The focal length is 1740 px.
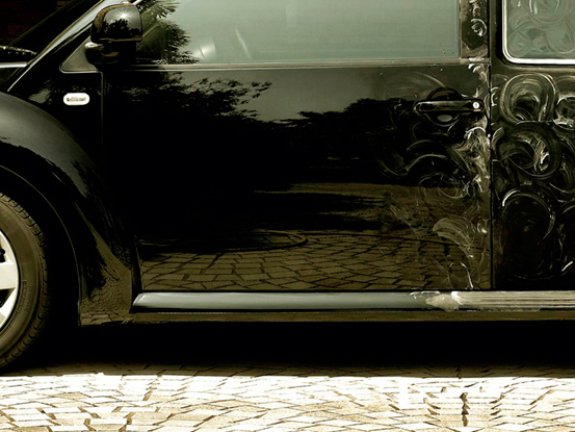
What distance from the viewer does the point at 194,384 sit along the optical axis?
6.50 metres

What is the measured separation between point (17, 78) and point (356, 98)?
1283 mm

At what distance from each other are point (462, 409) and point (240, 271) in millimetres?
1042

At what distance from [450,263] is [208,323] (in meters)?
1.26

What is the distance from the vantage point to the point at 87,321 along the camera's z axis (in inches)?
258

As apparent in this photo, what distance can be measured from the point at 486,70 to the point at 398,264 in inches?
31.3

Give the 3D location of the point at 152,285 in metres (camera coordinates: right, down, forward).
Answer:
(-0.50, 0.26, 6.58)

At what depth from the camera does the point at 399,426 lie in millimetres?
5738

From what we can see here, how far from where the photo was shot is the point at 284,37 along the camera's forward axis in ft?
21.6

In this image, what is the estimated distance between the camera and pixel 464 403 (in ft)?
20.0

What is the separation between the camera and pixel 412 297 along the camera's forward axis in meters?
6.45

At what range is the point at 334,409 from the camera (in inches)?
237

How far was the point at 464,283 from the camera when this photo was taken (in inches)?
254

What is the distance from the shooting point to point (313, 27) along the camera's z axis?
655cm

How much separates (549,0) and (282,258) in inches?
55.2

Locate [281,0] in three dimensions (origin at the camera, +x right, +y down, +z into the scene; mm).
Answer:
(-24, -820, 6601)

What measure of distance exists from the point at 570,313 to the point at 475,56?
1.02m

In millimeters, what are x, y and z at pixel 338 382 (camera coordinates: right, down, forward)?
(191, 618, 6527)
